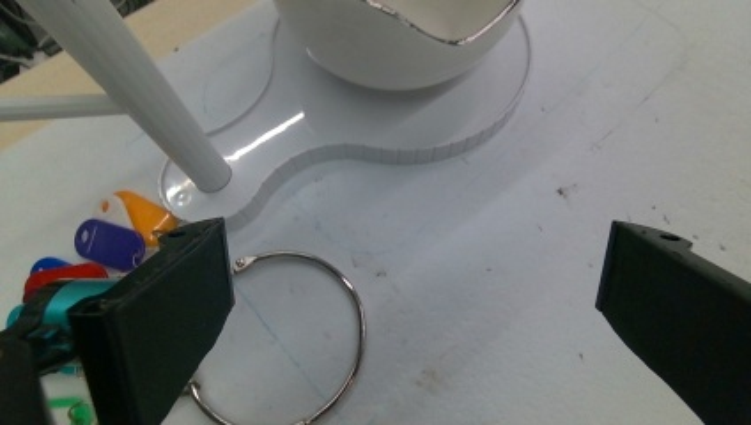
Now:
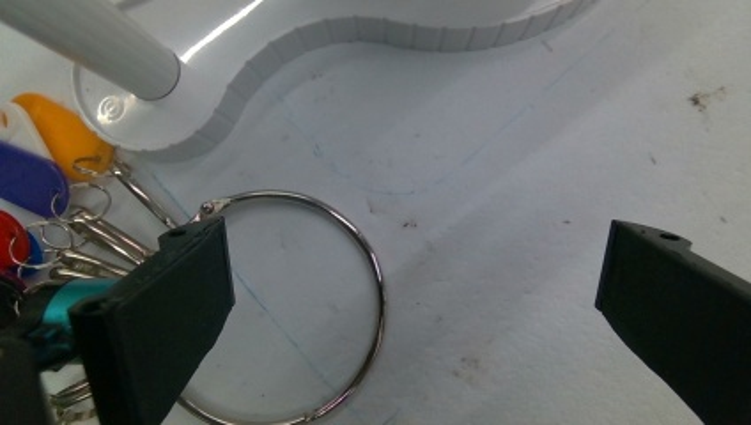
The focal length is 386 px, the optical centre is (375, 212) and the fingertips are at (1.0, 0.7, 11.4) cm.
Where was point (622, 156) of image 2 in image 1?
[520, 226]
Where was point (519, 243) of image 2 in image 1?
[458, 285]
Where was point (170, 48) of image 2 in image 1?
[227, 161]
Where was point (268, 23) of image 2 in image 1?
[290, 146]
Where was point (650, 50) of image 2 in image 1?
[528, 163]
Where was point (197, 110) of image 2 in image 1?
[240, 198]
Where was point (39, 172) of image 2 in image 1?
[125, 238]
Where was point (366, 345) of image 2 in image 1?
[350, 363]
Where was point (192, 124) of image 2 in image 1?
[236, 206]
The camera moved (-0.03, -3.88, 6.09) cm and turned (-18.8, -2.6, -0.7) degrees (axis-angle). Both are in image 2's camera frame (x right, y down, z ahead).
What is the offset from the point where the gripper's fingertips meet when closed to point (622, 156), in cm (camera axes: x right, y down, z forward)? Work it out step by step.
Match in image 1: (520, 226)
Lens distortion: small
Corrected for the turn = (520, 226) rotated by (18.8, 2.6, 0.7) degrees = (548, 97)
Disparity in x = 548 - 622 = -74 px
Pixels from centre = 548 - 375 = 173 px
Depth = (focal length × move right - pixels from centre × move ahead) / disparity = (386 × (-0.03) - 173 × 6.09) / (-74) = (-11.58 - 1053.57) / (-74) = -1065.15 / (-74) = 14.4 cm
Right of the camera = (x - centre x) × depth / focal length = (622 - 375) × 14.4 / 386 = 9.2 cm
Down from the camera = (y - centre y) × depth / focal length = (156 - 212) × 14.4 / 386 = -2.1 cm
Offset = (right, down, depth) - fingertips = (9.2, -2.1, 14.4) - (1.0, 0.7, 11.4) = (8.2, -2.8, 3.0) cm
If I closed now, would that point be between the fingertips? no
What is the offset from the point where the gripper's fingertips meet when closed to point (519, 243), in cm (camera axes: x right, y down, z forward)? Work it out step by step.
Match in image 1: (458, 285)
Lens distortion: small
Corrected for the turn = (458, 285) rotated by (18.8, 2.6, 0.7) degrees = (476, 158)
Disparity in y = 158 - 243 = -85 px
Pixels from centre = 158 - 212 = -54 px
Depth = (focal length × move down - pixels from centre × move ahead) / disparity = (386 × (-3.88) - (-54) × 6.09) / (-85) = (-1497.68 - (-328.86)) / (-85) = -1168.82 / (-85) = 13.8 cm
Right of the camera = (x - centre x) × depth / focal length = (519 - 375) × 13.8 / 386 = 5.1 cm
Down from the camera = (y - centre y) × depth / focal length = (243 - 212) × 13.8 / 386 = 1.1 cm
Offset = (right, down, depth) - fingertips = (5.1, 1.1, 13.8) - (1.0, 0.7, 11.4) = (4.1, 0.4, 2.4) cm
If I closed now, would that point be between the fingertips? no
